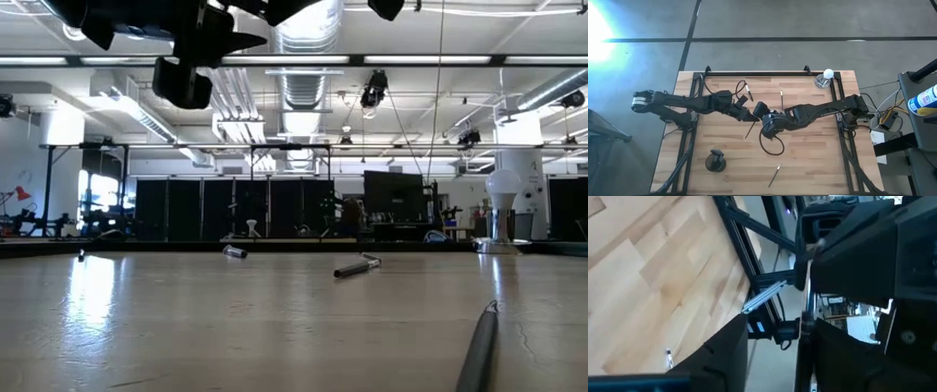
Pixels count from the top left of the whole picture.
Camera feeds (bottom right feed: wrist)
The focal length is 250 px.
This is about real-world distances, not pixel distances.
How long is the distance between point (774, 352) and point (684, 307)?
3163mm

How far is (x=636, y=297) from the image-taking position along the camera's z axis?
32.9 cm

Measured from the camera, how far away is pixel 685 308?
1.403 ft

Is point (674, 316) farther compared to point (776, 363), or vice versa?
point (776, 363)

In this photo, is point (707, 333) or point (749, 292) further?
point (749, 292)

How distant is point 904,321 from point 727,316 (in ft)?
1.45

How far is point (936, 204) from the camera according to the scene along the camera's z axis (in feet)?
0.30

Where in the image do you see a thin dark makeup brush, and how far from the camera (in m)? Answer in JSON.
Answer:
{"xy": [811, 301], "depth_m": 0.097}

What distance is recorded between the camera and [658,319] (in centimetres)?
36.3

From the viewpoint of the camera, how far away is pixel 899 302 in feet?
0.54

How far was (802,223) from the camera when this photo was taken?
191mm

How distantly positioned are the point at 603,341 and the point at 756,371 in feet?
8.72

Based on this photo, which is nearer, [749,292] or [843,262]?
[843,262]

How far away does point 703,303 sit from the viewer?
0.48m

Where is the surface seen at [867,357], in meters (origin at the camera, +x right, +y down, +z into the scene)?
(0.029, 0.018, 0.069)

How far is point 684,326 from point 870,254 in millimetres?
379

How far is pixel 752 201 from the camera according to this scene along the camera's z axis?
0.89 m

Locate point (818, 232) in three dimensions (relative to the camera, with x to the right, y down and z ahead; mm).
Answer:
(44, -49, 191)
